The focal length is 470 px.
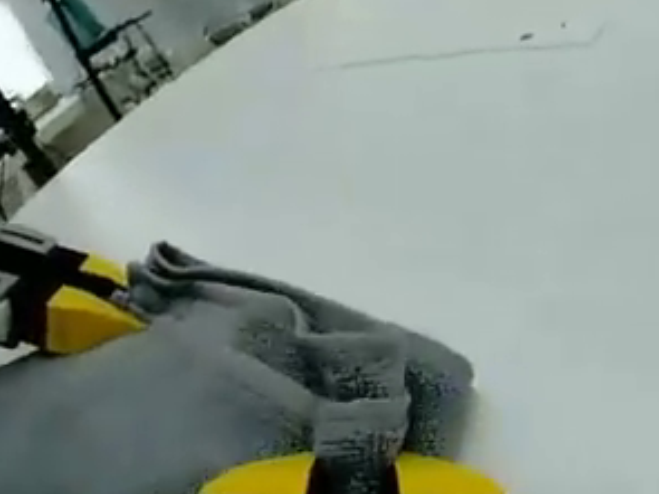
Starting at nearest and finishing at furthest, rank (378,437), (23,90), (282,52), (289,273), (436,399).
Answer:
(378,437), (436,399), (289,273), (282,52), (23,90)

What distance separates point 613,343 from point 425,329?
66mm

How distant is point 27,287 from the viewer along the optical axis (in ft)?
0.623

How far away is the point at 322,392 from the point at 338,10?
0.677 metres

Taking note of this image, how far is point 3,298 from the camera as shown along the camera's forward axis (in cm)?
17.6

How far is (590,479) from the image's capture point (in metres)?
0.101

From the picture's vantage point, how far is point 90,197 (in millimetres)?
481

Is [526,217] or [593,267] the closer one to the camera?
[593,267]

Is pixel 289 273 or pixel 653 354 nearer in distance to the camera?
pixel 653 354

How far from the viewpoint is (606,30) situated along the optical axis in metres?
0.282

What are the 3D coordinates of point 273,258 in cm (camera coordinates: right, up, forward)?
(-2.8, -0.6, 23.7)

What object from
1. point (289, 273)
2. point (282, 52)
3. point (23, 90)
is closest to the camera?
point (289, 273)

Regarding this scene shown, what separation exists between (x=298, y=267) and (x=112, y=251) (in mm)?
191

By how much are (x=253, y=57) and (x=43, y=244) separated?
0.507m

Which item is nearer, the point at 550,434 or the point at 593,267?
the point at 550,434

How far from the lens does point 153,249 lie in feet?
0.719

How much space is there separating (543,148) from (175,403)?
198 mm

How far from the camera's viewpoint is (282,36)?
679mm

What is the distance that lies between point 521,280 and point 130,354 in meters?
0.157

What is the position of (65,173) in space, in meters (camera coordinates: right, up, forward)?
(-0.422, 0.117, 0.670)

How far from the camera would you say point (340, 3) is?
72.1 cm

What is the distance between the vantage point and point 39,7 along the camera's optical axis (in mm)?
3742

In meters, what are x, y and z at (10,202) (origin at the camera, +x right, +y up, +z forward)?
(-1.486, 0.205, 1.836)
